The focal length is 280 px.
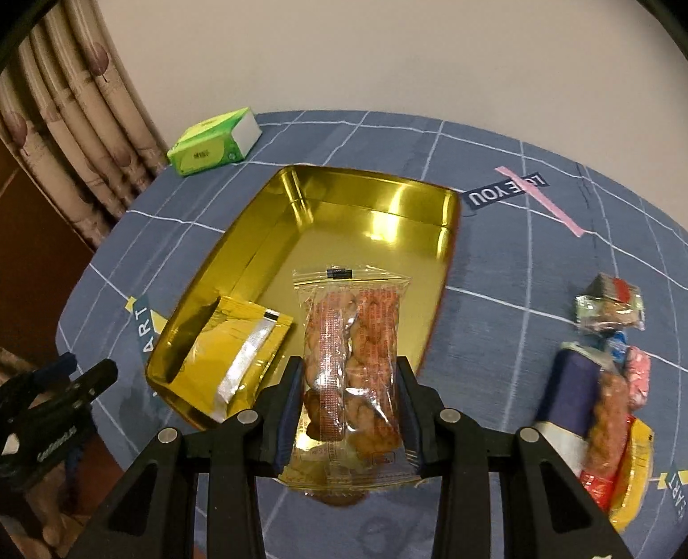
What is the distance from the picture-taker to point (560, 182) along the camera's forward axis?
0.262m

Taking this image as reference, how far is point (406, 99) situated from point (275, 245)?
1.045ft

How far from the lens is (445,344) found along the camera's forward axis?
189 millimetres

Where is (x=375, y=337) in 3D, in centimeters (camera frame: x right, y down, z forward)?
(1.3, 2.4, 11.0)

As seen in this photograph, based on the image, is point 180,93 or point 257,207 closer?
point 257,207

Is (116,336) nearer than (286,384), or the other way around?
(286,384)

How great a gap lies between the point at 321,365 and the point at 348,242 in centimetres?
16.1

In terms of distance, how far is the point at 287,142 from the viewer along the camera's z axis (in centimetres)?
37.9

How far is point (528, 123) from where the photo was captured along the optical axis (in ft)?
0.957

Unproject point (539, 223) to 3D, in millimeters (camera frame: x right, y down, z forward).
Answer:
(206, -63, 233)

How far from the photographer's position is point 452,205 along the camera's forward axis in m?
0.208

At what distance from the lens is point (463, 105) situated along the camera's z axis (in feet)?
1.072

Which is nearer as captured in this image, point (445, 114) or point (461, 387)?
point (461, 387)

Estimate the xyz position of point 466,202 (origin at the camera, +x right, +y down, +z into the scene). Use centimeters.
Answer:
(12.7, -8.2, 26.0)

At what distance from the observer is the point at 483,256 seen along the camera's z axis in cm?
22.3

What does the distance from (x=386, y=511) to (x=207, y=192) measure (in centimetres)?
41.7

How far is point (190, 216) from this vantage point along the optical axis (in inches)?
12.69

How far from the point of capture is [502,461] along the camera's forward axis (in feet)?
0.187

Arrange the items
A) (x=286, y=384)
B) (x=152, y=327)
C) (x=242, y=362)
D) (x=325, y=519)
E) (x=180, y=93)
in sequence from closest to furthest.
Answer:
1. (x=286, y=384)
2. (x=325, y=519)
3. (x=242, y=362)
4. (x=152, y=327)
5. (x=180, y=93)

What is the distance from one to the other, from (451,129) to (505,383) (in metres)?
0.352

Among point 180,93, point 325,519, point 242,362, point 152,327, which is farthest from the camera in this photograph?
point 180,93

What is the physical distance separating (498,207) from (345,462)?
27.2 cm

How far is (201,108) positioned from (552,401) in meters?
0.817
